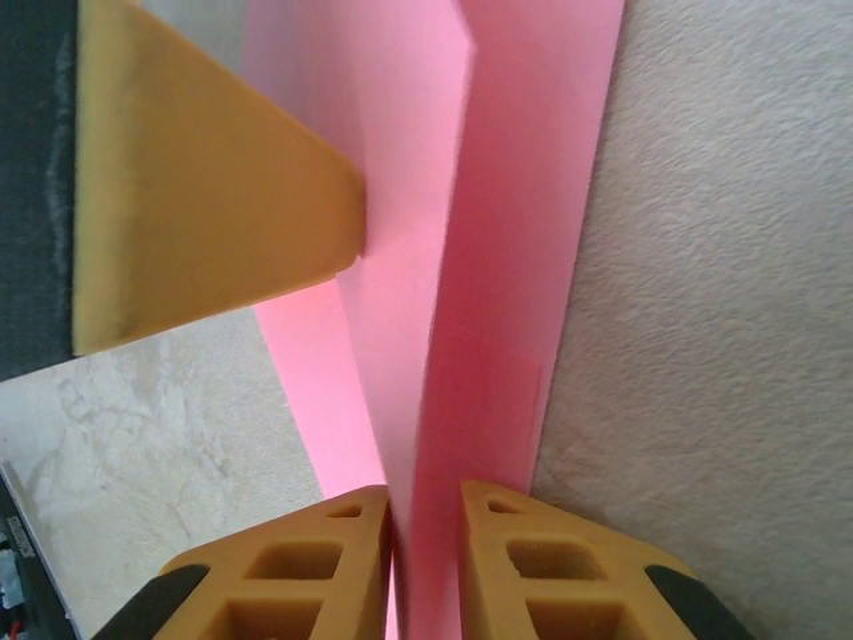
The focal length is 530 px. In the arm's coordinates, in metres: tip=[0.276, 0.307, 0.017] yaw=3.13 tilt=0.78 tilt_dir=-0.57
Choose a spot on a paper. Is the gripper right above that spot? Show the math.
Paper: pixel (416, 359)
Spot straight below the gripper: (427, 506)
Error right in the picture ≈ 0.001 m
Error up in the picture ≈ 0.027 m
Picture right, in the arm's axes = (cos(yaw), sin(yaw)) = (cos(3.13), sin(3.13)) = (-1.000, 0.012)
Picture up, in the arm's axes = (-sin(yaw), cos(yaw)) = (-0.012, -1.000)
Move = error right × picture right + error up × picture up = 0.001 × (-1.000, 0.012) + 0.027 × (-0.012, -1.000) = (-0.001, -0.027) m
New position = tip + move = (0.276, 0.307) + (-0.001, -0.027) = (0.275, 0.280) m
Length of the move = √((-0.001)² + (-0.027)²) = 0.027 m
Lined up (within 0.02 m)? 0.027 ≥ 0.02, so no
